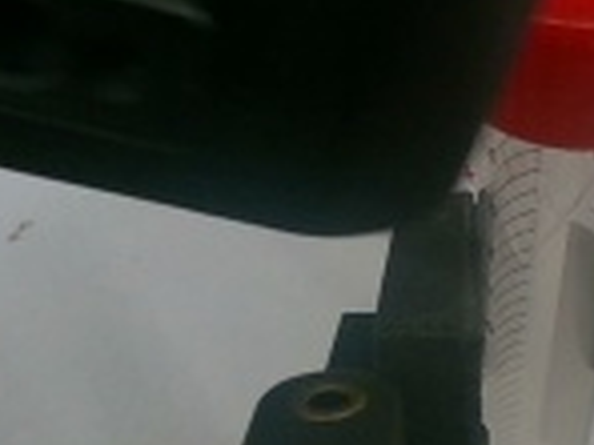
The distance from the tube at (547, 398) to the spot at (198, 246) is 18 centimetres.
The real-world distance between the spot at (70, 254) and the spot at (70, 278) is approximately 1 centimetre.
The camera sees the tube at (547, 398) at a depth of 9 centimetres.
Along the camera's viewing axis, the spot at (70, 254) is 26 centimetres out.
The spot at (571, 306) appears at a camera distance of 8 centimetres.
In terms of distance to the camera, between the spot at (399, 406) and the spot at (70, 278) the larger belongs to the spot at (70, 278).
